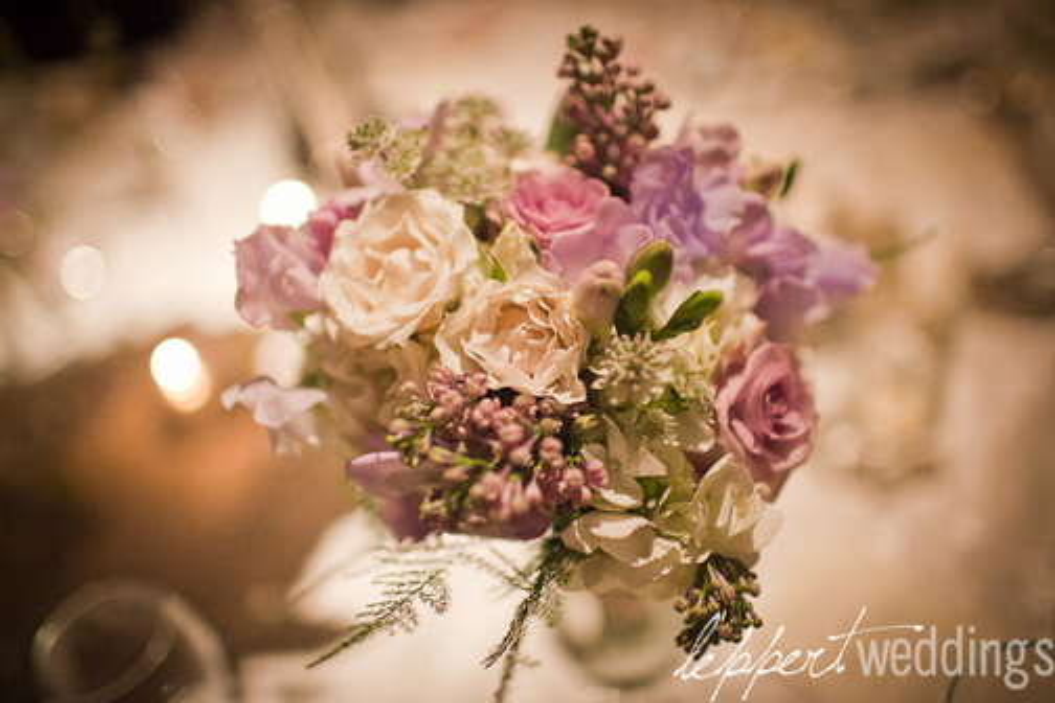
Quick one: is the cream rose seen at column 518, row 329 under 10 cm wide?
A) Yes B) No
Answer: A
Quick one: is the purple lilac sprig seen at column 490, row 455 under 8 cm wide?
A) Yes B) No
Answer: A
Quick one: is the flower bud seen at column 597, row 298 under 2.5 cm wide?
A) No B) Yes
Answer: B
